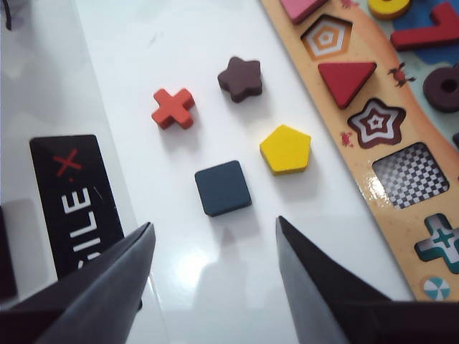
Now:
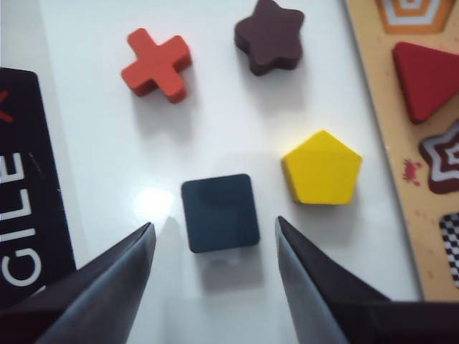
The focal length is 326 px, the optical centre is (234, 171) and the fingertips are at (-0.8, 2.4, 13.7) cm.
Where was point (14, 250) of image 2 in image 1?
[86, 255]
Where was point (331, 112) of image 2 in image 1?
[288, 114]
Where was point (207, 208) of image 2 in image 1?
[213, 185]
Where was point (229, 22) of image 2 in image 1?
[214, 76]
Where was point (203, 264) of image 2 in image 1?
[216, 226]
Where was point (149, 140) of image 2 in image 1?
[172, 154]
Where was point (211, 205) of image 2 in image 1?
[215, 182]
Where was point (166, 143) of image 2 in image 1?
[183, 154]
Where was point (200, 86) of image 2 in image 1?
[201, 116]
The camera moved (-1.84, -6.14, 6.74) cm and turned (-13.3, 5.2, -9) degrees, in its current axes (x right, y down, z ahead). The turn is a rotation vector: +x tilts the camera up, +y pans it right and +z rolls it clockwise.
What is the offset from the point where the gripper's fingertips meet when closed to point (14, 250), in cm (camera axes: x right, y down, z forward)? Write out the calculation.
Same point in image 1: (86, 255)
Lens distortion: small
With the camera's turn undone = (86, 255) rotated by (13.3, -5.2, 9) degrees = (47, 153)
Disparity in y = 153 - 250 = -97 px
Pixels from centre = 153 - 171 = -18 px
Depth = (focal length * move down - pixels from centre * move ahead) / disparity = (326 * (-6.14) - (-18) * 6.74) / (-97) = (-2001.64 - (-121.32)) / (-97) = -1880.32 / (-97) = 19.4 cm
Right of the camera = (x - centre x) * depth / focal length = (14 - 234) * 19.4 / 326 = -13.1 cm
Down from the camera = (y - centre y) * depth / focal length = (250 - 171) * 19.4 / 326 = 4.7 cm
Offset = (right, down, depth) - fingertips = (-13.1, 4.7, 19.4) - (-0.8, 2.4, 13.7) = (-12.3, 2.3, 5.7) cm
Would closing now pinch that exact spot? no
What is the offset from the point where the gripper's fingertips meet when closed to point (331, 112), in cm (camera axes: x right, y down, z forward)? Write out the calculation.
Same point in image 1: (288, 114)
Lens distortion: small
With the camera's turn undone = (288, 114) rotated by (13.3, -5.2, 9) degrees = (275, 40)
Disparity in y = 40 - 112 = -72 px
Pixels from centre = 40 - 171 = -131 px
Depth = (focal length * move down - pixels from centre * move ahead) / disparity = (326 * (-6.14) - (-131) * 6.74) / (-72) = (-2001.64 - (-882.94)) / (-72) = -1118.7 / (-72) = 15.5 cm
Right of the camera = (x - centre x) * depth / focal length = (331 - 234) * 15.5 / 326 = 4.6 cm
Down from the camera = (y - centre y) * depth / focal length = (112 - 171) * 15.5 / 326 = -2.8 cm
Offset = (right, down, depth) - fingertips = (4.6, -2.8, 15.5) - (-0.8, 2.4, 13.7) = (5.4, -5.2, 1.8) cm
Would closing now pinch that exact spot? no
